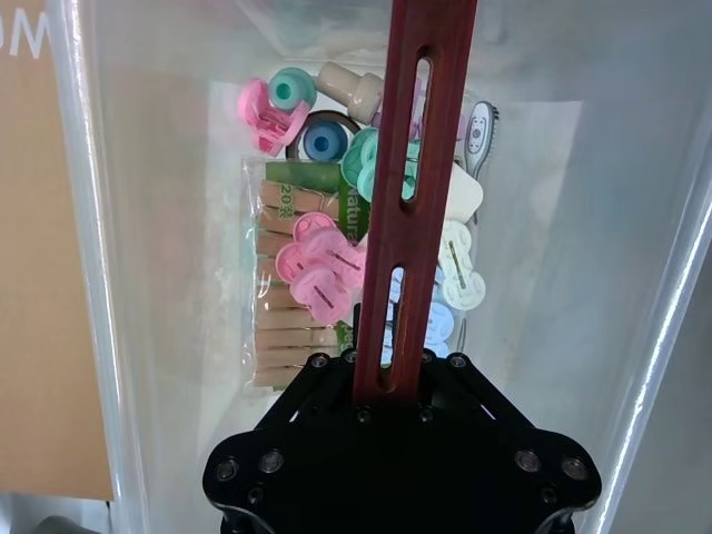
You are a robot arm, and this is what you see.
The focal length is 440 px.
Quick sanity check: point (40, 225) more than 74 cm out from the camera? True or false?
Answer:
false
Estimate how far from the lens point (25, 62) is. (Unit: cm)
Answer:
The distance from the camera to point (25, 62) is 36.9 cm.
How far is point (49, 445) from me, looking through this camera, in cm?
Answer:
The camera is separated from point (49, 445) by 49.0 cm.
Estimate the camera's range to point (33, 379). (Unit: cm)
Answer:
From where the picture was taken, point (33, 379) is about 46.4 cm away.
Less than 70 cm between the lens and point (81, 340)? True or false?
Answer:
true
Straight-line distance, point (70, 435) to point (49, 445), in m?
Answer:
The distance of point (70, 435) from point (49, 445) is about 0.029 m.
